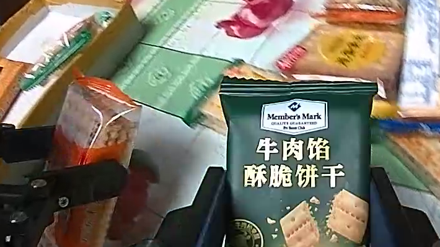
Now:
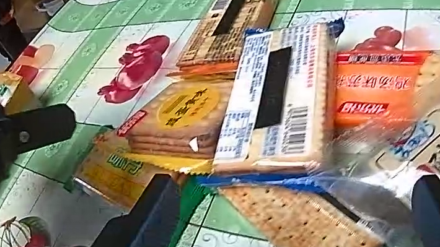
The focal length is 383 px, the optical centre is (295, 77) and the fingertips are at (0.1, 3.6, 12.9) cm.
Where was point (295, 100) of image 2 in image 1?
out of view
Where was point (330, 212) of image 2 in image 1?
out of view
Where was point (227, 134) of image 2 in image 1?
[411, 79]
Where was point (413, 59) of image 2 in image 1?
out of view
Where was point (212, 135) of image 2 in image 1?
[392, 79]
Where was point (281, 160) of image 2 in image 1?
out of view
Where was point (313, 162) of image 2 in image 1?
out of view
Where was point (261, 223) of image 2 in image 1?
[439, 172]
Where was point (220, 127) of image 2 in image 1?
[399, 73]
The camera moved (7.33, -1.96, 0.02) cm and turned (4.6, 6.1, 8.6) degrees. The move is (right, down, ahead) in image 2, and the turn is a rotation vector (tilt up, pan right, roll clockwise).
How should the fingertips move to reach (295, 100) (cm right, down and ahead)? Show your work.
Same point in image 1: out of view, so can't triangulate
Estimated depth ≈ 19.4 cm
Right of the camera = (x − centre x) × depth ÷ focal length = (295 − 295) × 19.4 ÷ 383 = 0.0 cm
Down from the camera = (y − centre y) × depth ÷ focal length = (100 − 77) × 19.4 ÷ 383 = 1.2 cm
Offset = (right, down, depth) − fingertips = (0.0, 1.2, 19.4) − (0.1, 3.6, 12.9) = (-0.1, -2.4, 6.5) cm
Would the fingertips close on that exact spot? no
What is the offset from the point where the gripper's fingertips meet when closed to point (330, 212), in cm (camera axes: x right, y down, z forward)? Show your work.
Same point in image 1: out of view, so can't triangulate
Estimated depth ≈ 16.8 cm
Right of the camera ≈ 1.6 cm
Down from the camera ≈ 6.2 cm
Offset = (right, down, depth) − fingertips = (1.6, 6.2, 16.8) − (0.1, 3.6, 12.9) = (1.5, 2.6, 3.9) cm
Would the fingertips close on that exact spot? no
